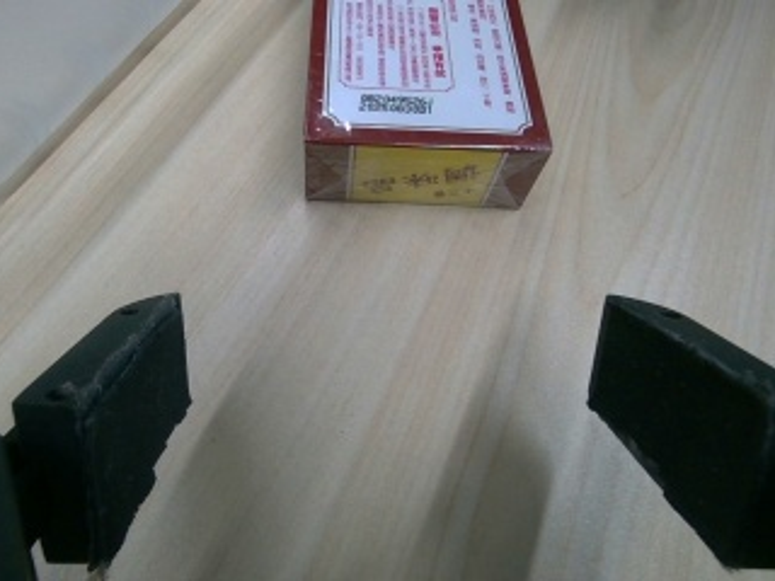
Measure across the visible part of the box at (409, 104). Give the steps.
Actual size: about 5.7 cm
Opposite edges: (308, 104), (541, 104)
Size in pixels = 541 - 308 = 233 px
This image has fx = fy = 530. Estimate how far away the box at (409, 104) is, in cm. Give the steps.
Depth = focal length * actual size / size in pixels = 530 * 5.7 / 233 = 13.0 cm
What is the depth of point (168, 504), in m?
0.106
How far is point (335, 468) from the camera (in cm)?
11.1
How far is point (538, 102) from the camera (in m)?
0.130
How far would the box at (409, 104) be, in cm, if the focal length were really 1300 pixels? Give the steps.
Depth = focal length * actual size / size in pixels = 1300 * 5.7 / 233 = 31.8 cm
